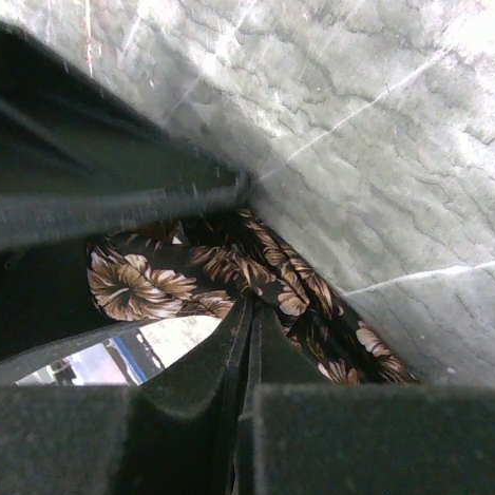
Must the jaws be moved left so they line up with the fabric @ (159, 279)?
yes
